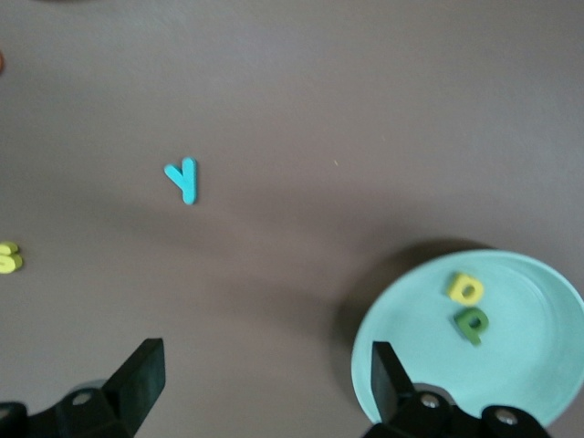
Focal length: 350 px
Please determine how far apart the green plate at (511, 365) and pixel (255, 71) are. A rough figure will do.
34 cm

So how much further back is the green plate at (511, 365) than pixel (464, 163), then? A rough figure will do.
4 cm

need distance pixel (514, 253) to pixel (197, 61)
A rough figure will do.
28 cm

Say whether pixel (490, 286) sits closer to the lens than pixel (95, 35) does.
no

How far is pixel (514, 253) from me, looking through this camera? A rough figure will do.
27 cm

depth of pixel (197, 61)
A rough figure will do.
26 cm

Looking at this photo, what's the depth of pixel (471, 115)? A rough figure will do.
26 cm

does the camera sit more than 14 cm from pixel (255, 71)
yes

